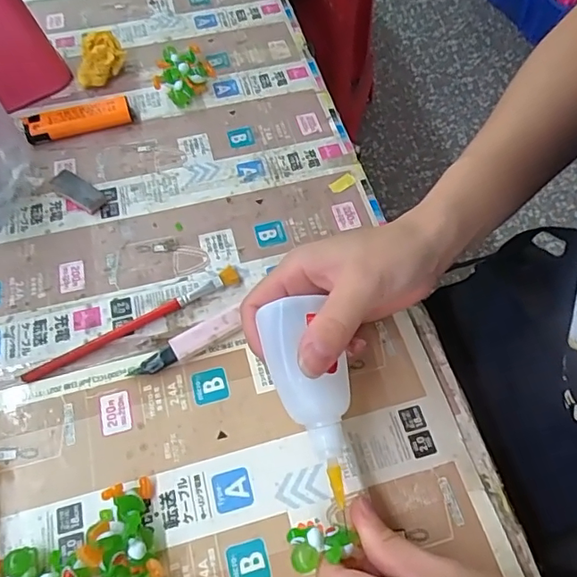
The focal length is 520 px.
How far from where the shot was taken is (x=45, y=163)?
15.34 inches

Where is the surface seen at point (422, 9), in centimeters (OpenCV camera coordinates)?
(44.0, -91.3, 169.2)

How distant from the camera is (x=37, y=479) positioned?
27.8cm

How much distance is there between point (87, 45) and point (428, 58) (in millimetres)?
1399

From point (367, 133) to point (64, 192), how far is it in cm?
114.9

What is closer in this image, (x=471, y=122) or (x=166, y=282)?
(x=166, y=282)

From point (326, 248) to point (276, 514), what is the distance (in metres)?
0.14

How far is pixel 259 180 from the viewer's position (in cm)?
38.3

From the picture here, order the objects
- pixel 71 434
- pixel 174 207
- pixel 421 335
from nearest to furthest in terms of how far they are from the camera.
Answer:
pixel 71 434 < pixel 421 335 < pixel 174 207

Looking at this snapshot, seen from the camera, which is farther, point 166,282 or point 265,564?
point 166,282

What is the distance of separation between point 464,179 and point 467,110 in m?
1.31

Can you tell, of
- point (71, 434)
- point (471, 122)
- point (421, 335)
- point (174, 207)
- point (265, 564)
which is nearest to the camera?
point (265, 564)

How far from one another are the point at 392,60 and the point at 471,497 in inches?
60.62

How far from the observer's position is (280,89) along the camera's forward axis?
0.43 meters

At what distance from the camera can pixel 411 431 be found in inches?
11.37

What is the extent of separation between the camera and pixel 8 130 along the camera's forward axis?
342 mm

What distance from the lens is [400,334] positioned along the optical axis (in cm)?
31.8

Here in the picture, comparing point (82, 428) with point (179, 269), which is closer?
point (82, 428)

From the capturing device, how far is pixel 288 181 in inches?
15.07

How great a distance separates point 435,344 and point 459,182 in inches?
3.85

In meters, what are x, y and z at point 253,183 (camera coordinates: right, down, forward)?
(-0.026, -0.078, 0.382)

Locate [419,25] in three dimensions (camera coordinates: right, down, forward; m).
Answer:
(0.420, -0.845, 1.661)

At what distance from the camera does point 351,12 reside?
1102 mm
